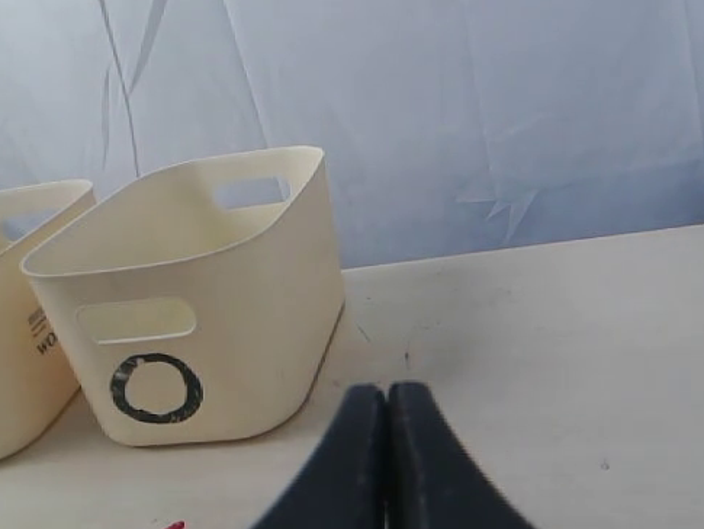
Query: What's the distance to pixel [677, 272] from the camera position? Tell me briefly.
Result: Pixel [677, 272] is at a depth of 23.6 inches.
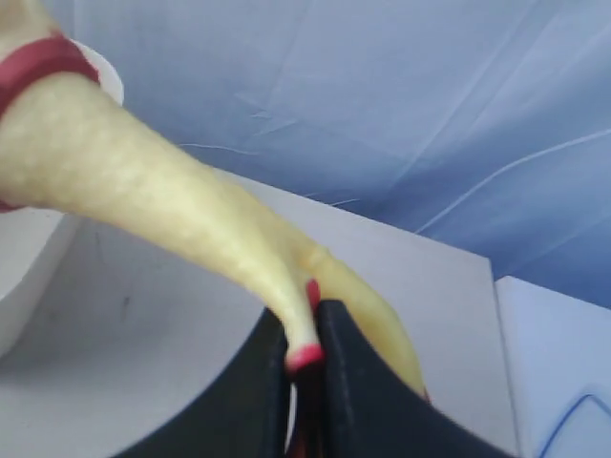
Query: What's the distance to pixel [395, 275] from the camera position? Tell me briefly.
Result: Pixel [395, 275] is at a depth of 23.0 inches.
